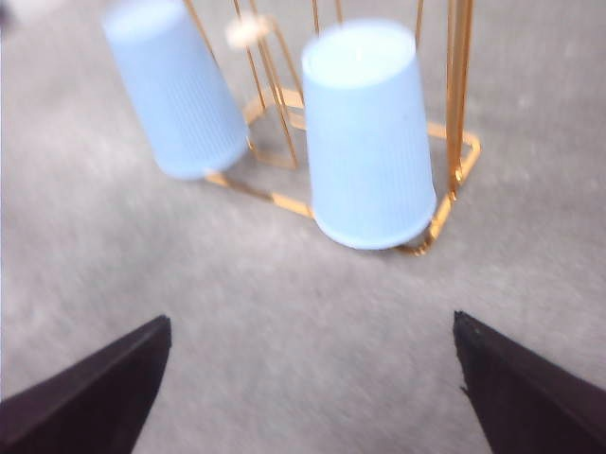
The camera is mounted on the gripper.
distance from camera to point (206, 410)? Round it.
~27 centimetres
Is point (251, 160) less than 20 centimetres from the camera?
no
Quick one: depth of point (417, 262)? Round it.
~30 centimetres
In this picture, how far from the camera is point (346, 169)? Round it.
~23 centimetres
Based on this photo, what's the distance between point (206, 410) and point (251, 160)? Round it.
~23 centimetres
Estimate the true distance between point (269, 40) and point (417, 262). Round it.
~38 centimetres
Distance of point (346, 169) relative to point (390, 244)? Round it.
~6 centimetres
